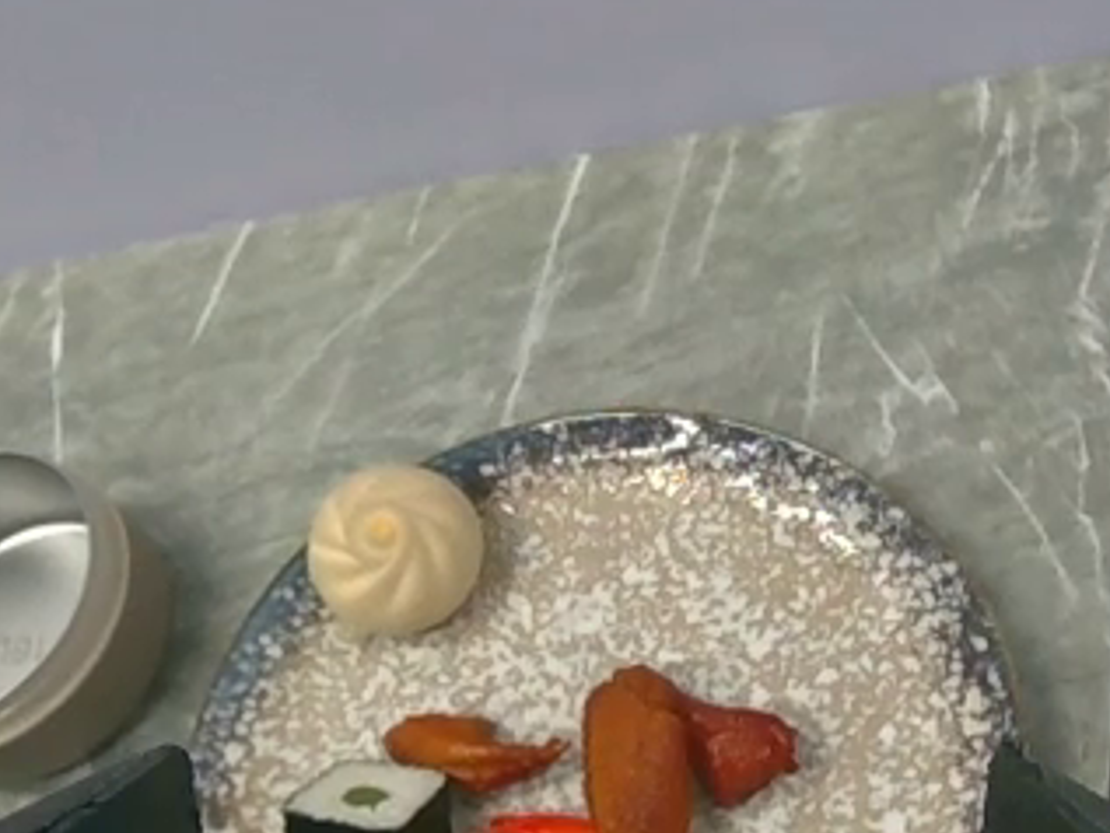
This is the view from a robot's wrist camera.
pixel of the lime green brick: no lime green brick visible
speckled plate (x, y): column 849, row 572
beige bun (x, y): column 397, row 544
